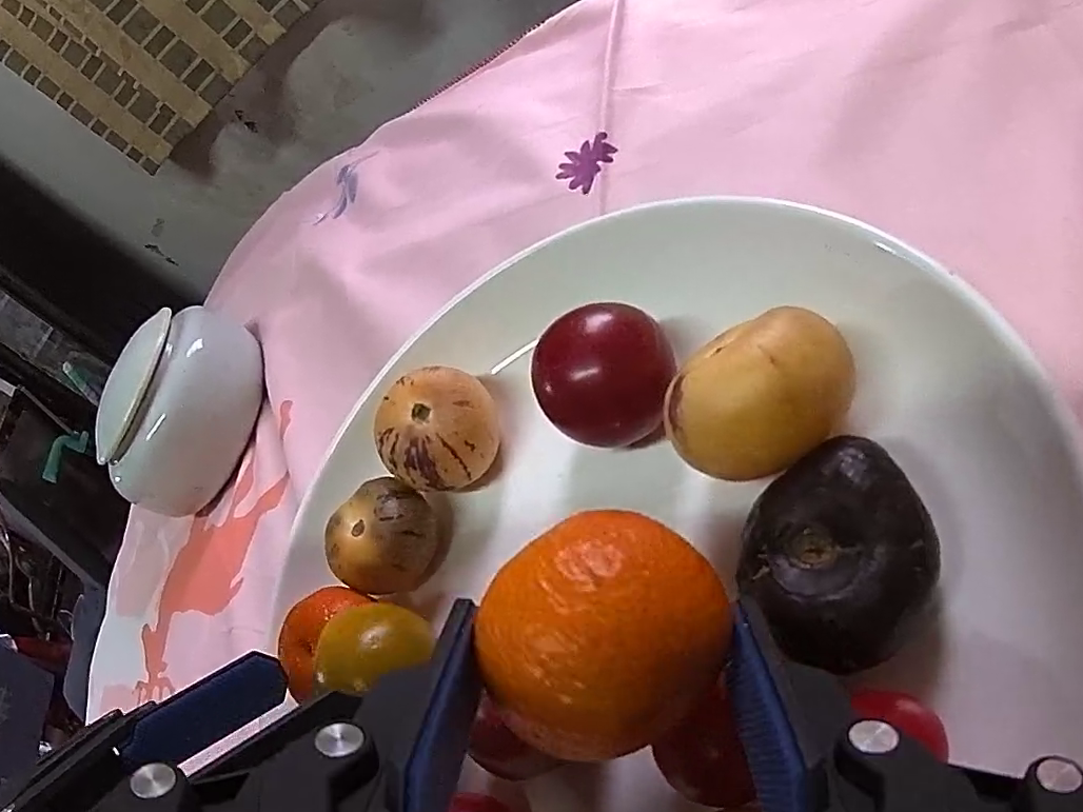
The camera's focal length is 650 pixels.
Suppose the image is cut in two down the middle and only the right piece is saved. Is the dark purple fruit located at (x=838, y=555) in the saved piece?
Yes.

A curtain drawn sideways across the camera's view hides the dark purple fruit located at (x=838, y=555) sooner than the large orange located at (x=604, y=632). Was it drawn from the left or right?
Right.

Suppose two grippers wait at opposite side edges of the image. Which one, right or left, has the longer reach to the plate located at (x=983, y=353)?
Left.

